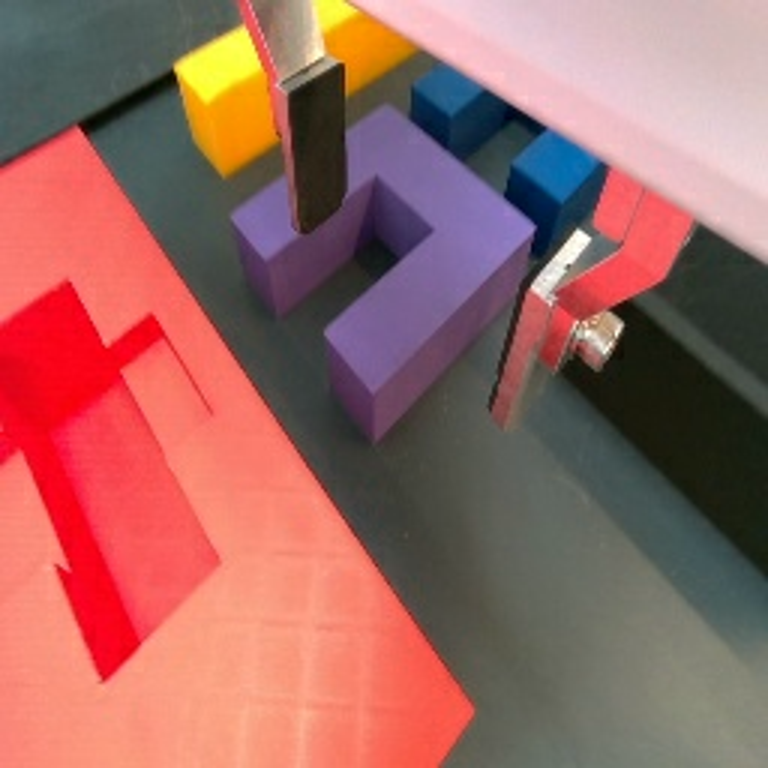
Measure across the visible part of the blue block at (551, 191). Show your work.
Physical size ~ 4.5 cm
Edges: (517, 157), (581, 221)
Size in pixels = sqrt((581 - 517)**2 + (221 - 157)**2) = 91 px
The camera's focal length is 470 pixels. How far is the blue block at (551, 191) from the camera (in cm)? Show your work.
Distance from the camera = focal length * physical size / size in pixels = 470 * 4.5 / 91 = 23.2 cm
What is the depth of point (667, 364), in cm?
16.7
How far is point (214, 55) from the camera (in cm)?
25.7
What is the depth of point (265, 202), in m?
0.22
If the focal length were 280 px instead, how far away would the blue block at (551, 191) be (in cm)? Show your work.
Distance from the camera = focal length * physical size / size in pixels = 280 * 4.5 / 91 = 13.8 cm
